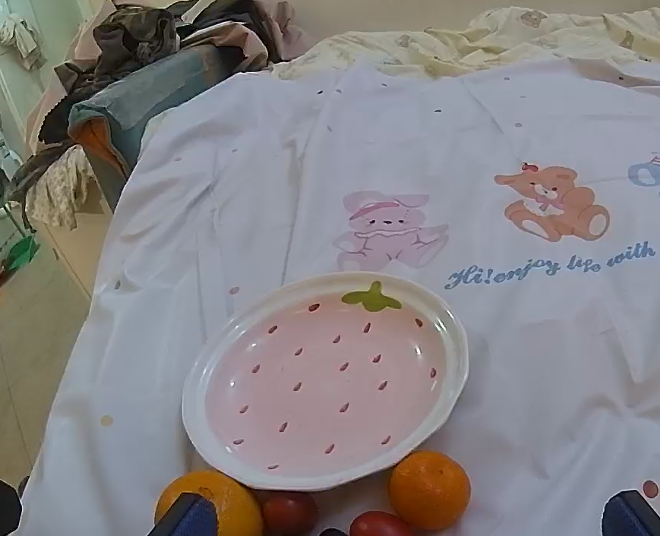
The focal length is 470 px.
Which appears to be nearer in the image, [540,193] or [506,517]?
[506,517]

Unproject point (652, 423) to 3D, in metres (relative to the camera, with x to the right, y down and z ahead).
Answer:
(0.190, 0.086, 0.218)

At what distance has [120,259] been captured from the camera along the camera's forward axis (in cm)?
54.1

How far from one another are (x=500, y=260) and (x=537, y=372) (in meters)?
0.126

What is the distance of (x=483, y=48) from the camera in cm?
99.7

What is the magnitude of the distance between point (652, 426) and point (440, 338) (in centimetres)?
15.3

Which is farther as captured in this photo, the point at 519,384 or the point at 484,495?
the point at 519,384

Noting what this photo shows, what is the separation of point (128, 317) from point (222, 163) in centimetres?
33.9

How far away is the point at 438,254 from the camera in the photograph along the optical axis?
40.1cm

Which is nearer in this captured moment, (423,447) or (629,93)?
(423,447)

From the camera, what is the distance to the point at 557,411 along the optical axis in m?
0.246

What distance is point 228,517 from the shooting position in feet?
0.701

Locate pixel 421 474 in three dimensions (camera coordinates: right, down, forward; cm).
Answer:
(4.5, 10.3, 21.5)

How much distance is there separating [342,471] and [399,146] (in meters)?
0.455

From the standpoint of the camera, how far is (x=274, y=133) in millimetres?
743

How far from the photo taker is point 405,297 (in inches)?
13.87

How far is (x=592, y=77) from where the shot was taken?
0.734 m

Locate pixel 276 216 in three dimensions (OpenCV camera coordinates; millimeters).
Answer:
(-59, -58, 518)

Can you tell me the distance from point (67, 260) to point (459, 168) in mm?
912

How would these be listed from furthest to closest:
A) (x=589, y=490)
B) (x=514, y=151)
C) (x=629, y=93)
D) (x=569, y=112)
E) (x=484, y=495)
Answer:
1. (x=629, y=93)
2. (x=569, y=112)
3. (x=514, y=151)
4. (x=484, y=495)
5. (x=589, y=490)

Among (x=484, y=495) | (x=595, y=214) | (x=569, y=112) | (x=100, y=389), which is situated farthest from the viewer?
(x=569, y=112)

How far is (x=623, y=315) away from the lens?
0.289m

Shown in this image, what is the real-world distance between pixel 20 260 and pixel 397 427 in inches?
106.74
